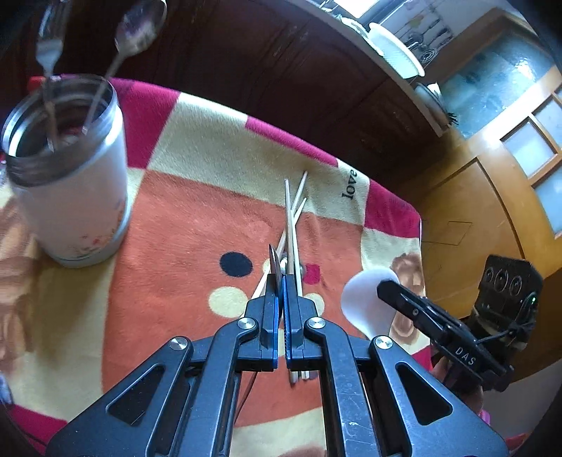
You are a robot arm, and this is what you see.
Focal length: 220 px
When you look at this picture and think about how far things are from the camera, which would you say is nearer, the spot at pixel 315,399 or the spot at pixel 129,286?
The spot at pixel 129,286

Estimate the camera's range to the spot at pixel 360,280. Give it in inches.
6.4 inches

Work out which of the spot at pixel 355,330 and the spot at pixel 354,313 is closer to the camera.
The spot at pixel 354,313

